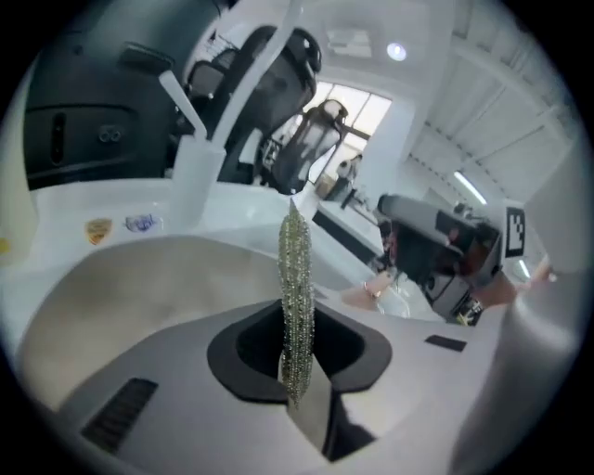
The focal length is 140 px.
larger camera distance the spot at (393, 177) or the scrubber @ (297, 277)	the spot at (393, 177)
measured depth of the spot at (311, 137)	89.6 centimeters
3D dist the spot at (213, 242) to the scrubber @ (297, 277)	14.6 centimeters
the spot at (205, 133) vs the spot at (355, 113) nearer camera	the spot at (205, 133)
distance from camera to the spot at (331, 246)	31.5 centimeters
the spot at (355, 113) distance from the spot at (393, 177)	245.4 centimeters
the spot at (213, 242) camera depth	17.2 centimeters
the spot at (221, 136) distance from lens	13.8 centimeters
